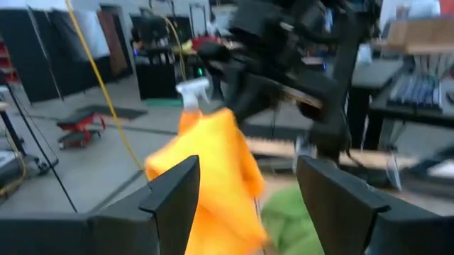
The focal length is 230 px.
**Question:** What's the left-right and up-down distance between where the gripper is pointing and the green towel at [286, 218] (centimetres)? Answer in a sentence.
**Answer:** The alignment correction needed for the green towel at [286, 218] in the end effector's frame is 8.3 cm to the right and 20.9 cm down.

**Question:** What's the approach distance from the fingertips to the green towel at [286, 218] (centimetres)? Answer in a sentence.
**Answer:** Along the tool axis, the green towel at [286, 218] sits beyond the tool tip by 20.6 cm.

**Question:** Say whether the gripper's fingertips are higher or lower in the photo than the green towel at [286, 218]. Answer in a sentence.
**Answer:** The gripper's fingertips are higher in the photo.

